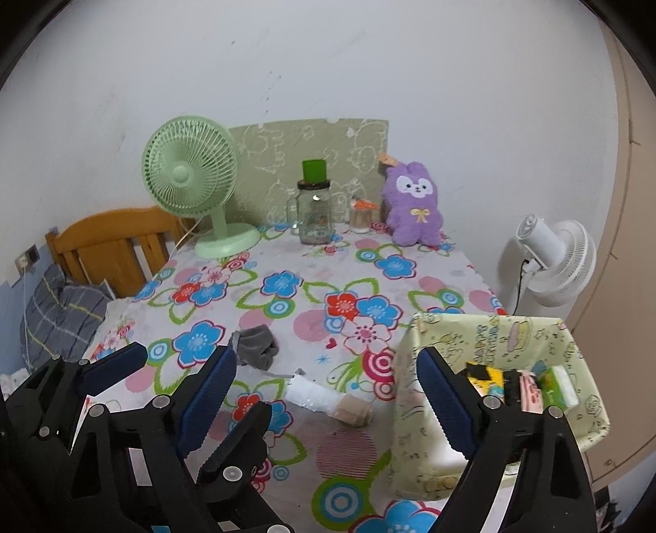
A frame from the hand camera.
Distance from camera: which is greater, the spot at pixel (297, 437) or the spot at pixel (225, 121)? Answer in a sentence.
Of the spot at pixel (297, 437) and the spot at pixel (225, 121), the more distant from the viewpoint is the spot at pixel (225, 121).
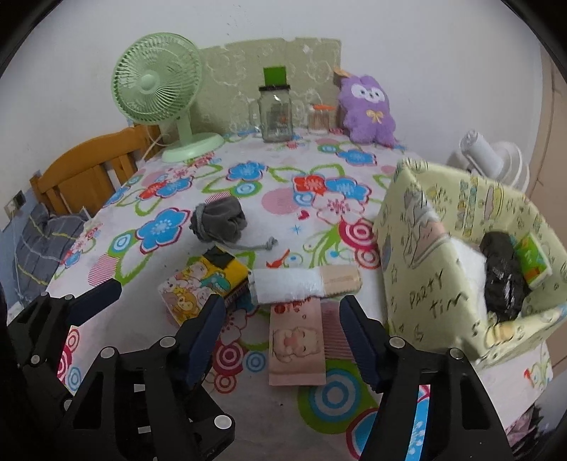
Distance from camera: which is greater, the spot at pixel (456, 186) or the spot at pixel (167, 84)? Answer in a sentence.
Of the spot at pixel (456, 186) and the spot at pixel (167, 84), the more distant from the viewpoint is the spot at pixel (167, 84).
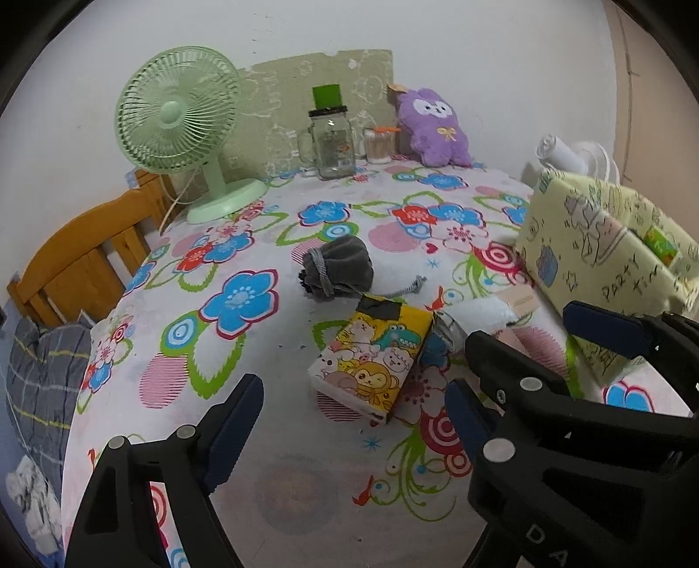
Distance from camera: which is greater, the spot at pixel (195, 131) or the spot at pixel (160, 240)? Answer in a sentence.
Of the spot at pixel (195, 131) and the spot at pixel (160, 240), the more distant from the viewpoint is the spot at pixel (160, 240).
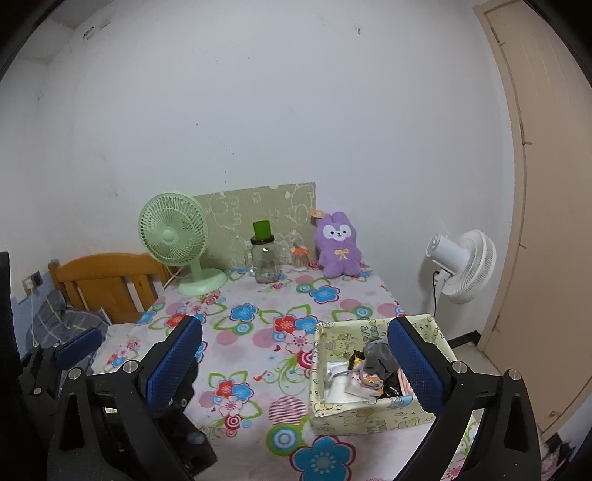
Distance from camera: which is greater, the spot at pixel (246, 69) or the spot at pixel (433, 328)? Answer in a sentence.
Of the spot at pixel (246, 69) and the spot at pixel (433, 328), the more distant from the viewpoint is the spot at pixel (246, 69).
